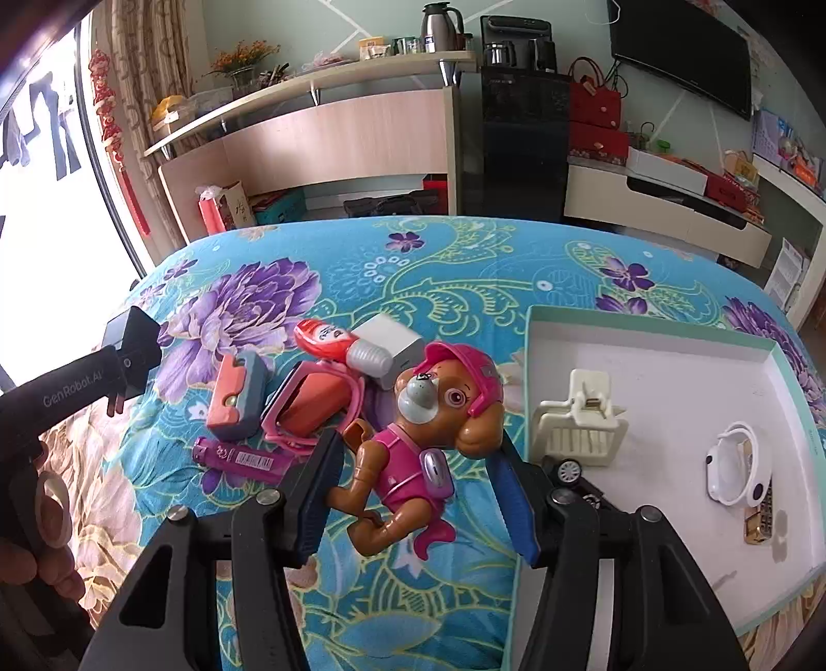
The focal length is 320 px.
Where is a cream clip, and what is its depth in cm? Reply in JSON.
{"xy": [581, 421], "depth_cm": 12.9}
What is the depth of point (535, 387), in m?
0.197
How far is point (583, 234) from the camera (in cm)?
32.3
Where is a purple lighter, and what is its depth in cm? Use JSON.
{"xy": [239, 457], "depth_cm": 16.8}
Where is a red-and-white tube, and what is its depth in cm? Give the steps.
Pixel: (343, 345)
Endpoints: (337, 361), (348, 332)
Apparent span = √((348 - 337)² + (361 - 332)²) = 31 px
True span ≈ 2.0 cm
Depth = focal length × true span / apparent span = 320 × 2.0 / 31 = 20.6 cm
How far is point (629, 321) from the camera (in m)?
0.197
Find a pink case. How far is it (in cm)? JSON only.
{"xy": [310, 408], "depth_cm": 18.6}
